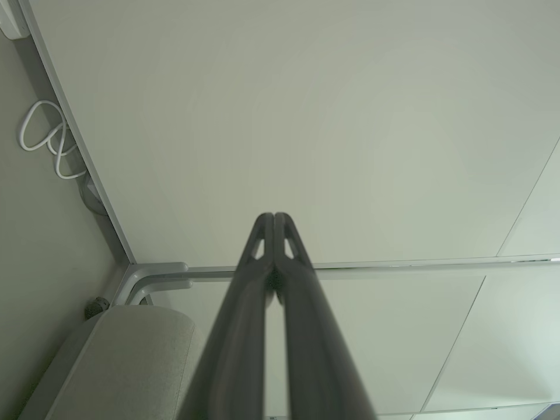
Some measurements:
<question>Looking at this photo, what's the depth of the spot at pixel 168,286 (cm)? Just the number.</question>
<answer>96.4</answer>
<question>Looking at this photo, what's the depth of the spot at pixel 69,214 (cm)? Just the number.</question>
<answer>72.8</answer>
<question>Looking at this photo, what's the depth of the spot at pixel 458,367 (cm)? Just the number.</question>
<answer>122.7</answer>
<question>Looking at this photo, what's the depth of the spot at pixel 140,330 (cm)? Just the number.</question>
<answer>63.5</answer>
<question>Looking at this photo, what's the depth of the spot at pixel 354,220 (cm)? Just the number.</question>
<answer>81.4</answer>
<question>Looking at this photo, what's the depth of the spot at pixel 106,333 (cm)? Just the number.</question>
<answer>62.2</answer>
